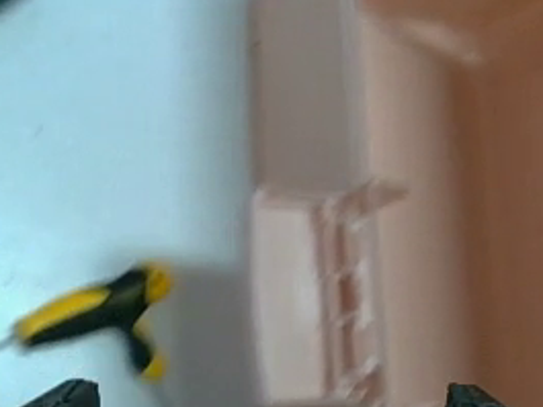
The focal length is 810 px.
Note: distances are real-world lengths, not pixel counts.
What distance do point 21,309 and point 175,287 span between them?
0.261ft

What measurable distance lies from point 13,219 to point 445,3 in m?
0.291

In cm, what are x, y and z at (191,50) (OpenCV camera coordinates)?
(-4.3, -8.3, 45.7)

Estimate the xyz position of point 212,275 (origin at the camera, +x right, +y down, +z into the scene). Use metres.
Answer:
(-0.031, 0.039, 0.430)

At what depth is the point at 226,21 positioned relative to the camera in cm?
47.5

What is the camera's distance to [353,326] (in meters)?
0.344

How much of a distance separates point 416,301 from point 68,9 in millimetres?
262

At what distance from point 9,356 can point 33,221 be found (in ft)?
0.213

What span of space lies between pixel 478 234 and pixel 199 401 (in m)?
0.227

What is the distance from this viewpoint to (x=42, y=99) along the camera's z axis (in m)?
0.403

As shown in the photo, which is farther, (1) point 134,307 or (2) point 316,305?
(1) point 134,307

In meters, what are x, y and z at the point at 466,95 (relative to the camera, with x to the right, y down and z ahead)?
(0.131, -0.072, 0.550)

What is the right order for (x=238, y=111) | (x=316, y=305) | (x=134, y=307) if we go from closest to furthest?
1. (x=316, y=305)
2. (x=134, y=307)
3. (x=238, y=111)

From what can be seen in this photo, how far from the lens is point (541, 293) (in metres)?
0.478

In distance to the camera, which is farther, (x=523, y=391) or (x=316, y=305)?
(x=523, y=391)

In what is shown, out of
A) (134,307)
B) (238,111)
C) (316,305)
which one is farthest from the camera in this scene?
(238,111)

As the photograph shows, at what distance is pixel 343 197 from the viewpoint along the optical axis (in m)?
0.355

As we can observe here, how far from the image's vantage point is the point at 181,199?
1.413 feet

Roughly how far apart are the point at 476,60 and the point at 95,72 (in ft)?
0.855

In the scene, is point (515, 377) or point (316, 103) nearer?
point (316, 103)

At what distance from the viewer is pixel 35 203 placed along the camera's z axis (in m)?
0.389

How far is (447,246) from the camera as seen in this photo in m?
0.521

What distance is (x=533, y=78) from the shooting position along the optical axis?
0.504 metres
